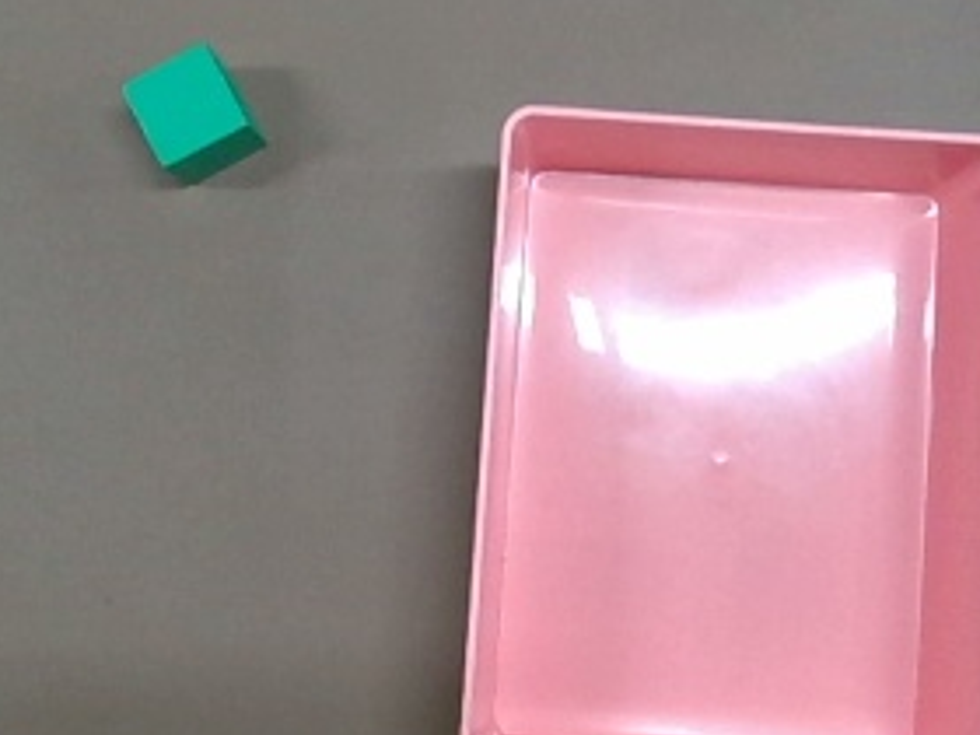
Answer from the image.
Prompt: For a 10 cm opening, is the green cube narrow enough? Answer yes or no.
Response: Yes

Prompt: How far away from the viewer does the pink bin sit?
Response: The depth is 66 cm.

